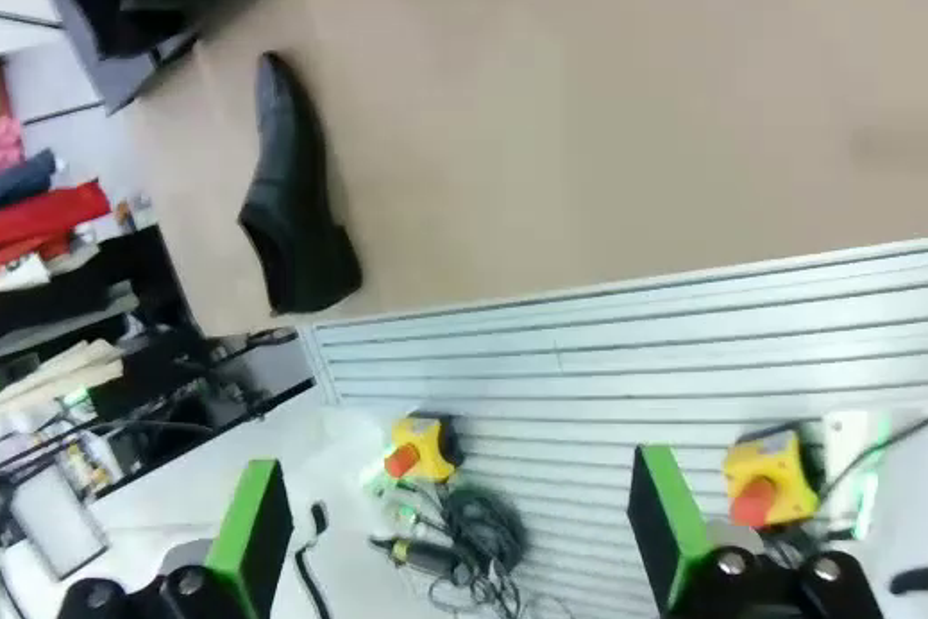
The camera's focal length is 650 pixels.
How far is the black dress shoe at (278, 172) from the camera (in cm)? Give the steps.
Physical size: about 23.8 cm
Edges: (257, 95), (318, 311)
Size in pixels = sqrt((318 - 257)^2 + (311 - 95)^2) = 224 px
Distance = focal length * physical size / size in pixels = 650 * 23.8 / 224 = 69.1 cm
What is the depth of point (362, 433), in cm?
100.1
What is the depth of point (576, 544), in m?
0.821
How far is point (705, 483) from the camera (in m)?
0.651
